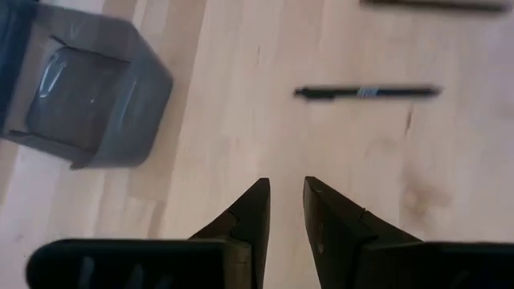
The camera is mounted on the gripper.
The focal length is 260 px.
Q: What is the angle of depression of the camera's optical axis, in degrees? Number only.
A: 77
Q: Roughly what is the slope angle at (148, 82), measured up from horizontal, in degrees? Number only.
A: 84
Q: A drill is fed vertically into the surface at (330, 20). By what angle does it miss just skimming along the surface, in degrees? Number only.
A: 90
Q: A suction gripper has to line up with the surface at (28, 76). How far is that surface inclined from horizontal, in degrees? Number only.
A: 8
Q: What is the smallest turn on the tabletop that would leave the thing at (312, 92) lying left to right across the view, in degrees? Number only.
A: 2
